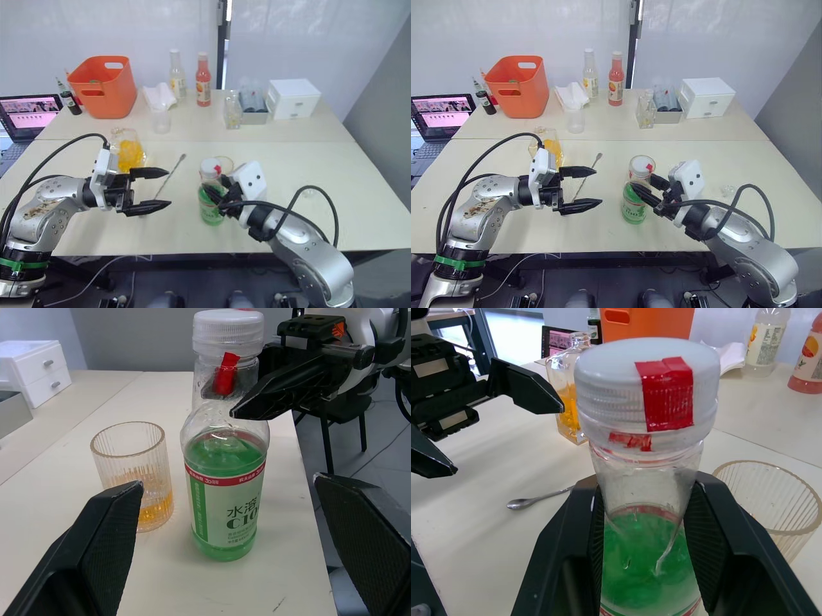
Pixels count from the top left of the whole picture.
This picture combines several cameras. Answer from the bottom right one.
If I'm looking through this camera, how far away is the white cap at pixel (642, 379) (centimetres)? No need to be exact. Approximately 5 centimetres.
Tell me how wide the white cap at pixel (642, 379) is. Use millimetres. That'd be about 34 millimetres.
